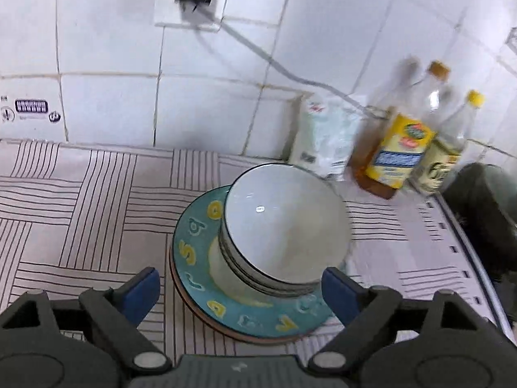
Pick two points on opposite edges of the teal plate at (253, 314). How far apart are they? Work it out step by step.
Actual size: about 17.2 cm
Opposite edges: (181, 215), (292, 339)
Size in the image = sqrt((292 - 181)^2 + (339 - 215)^2) = 166 px
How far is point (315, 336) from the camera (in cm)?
31.1
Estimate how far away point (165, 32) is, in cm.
32.6
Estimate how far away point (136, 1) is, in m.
0.288
